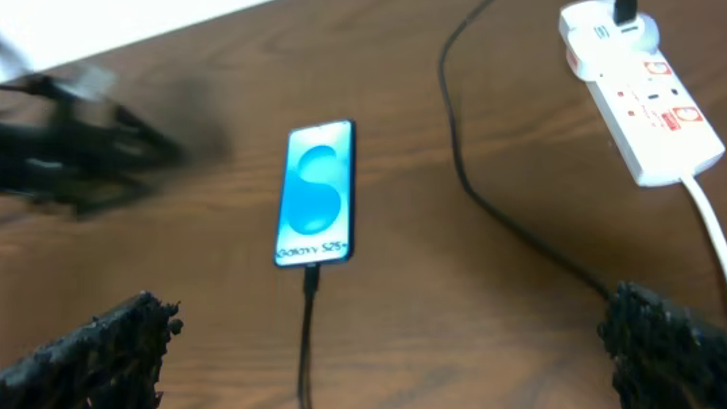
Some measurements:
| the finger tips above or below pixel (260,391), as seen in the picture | above |
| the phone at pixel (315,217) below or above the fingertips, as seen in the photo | above |
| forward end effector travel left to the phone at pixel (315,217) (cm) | 29 |
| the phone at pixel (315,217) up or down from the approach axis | down |
